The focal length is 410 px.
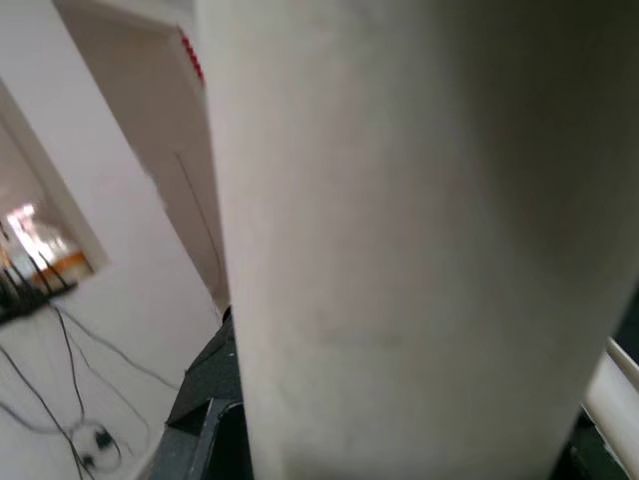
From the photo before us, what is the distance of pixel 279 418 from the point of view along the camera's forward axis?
6.3cm

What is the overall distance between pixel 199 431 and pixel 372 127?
53 mm

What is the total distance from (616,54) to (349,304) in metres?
0.04

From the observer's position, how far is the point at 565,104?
4.3 cm

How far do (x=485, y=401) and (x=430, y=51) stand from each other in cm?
4.6

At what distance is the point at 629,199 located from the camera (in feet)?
0.15

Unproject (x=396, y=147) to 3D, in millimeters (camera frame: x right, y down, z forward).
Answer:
(9, -10, 45)

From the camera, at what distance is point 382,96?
44 mm

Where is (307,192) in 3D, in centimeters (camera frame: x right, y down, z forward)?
(-0.2, -0.6, 4.9)

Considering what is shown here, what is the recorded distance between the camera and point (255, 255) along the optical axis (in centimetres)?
5.7

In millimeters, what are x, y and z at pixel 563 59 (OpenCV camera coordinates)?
(26, -19, 42)

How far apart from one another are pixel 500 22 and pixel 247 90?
2.9cm

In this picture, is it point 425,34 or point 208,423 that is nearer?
point 425,34

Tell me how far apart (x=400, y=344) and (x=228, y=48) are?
0.04 metres

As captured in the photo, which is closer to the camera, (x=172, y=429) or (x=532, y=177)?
(x=532, y=177)

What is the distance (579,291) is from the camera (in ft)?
0.17

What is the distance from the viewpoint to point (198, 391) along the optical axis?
2.69 inches

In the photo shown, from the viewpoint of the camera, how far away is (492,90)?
1.69 inches

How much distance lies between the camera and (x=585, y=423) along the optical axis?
0.07 m
